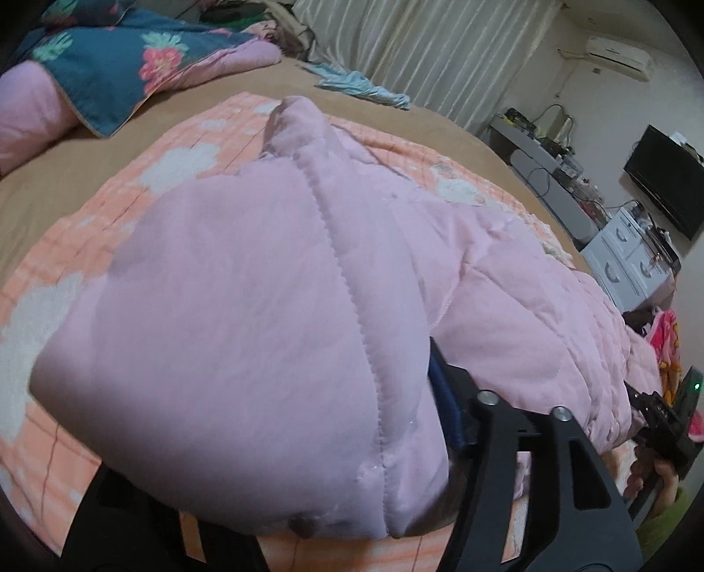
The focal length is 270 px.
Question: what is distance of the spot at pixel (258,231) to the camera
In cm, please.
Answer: 7.6 cm

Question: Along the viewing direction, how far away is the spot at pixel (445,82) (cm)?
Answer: 201.4 cm

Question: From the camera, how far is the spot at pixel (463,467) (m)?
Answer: 0.062 m

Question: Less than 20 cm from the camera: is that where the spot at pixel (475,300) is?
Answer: yes

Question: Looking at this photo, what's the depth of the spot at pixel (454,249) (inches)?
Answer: 6.2 in

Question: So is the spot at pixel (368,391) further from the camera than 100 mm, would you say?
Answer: no

